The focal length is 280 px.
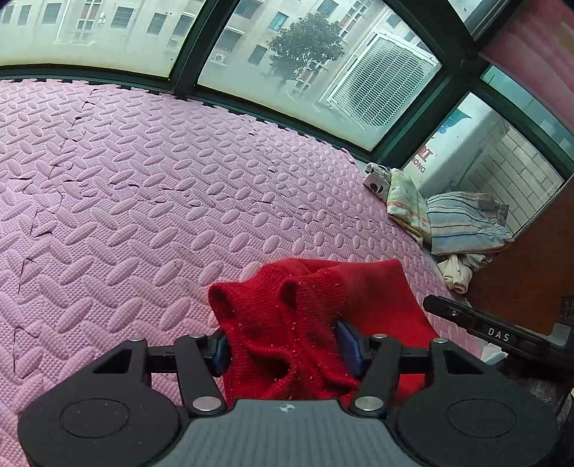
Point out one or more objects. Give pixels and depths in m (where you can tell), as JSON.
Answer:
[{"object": "red knit sweater", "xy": [287, 315], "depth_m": 0.139}, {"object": "brown cabinet", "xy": [540, 263]}, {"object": "pink foam mat", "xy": [138, 203], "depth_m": 0.234}]

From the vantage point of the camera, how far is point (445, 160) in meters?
0.885

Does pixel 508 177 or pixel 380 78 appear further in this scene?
pixel 508 177

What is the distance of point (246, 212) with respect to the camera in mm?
310

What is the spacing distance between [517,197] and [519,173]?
0.378 ft

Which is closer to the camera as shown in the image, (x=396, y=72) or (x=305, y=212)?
(x=305, y=212)

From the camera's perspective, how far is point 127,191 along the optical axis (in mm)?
237

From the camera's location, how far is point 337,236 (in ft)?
1.230

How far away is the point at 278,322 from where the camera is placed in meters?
0.136

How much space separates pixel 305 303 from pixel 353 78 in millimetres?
642

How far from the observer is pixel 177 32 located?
0.386 m

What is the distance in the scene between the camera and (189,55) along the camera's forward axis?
1.314ft

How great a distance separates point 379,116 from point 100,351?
0.813 m

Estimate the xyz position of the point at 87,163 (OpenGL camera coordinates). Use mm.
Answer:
(-208, 78, -229)

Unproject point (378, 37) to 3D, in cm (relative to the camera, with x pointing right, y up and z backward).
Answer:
(21.4, 47.2, -51.1)

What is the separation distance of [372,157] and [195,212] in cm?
66.6

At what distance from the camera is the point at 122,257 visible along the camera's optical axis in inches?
7.44
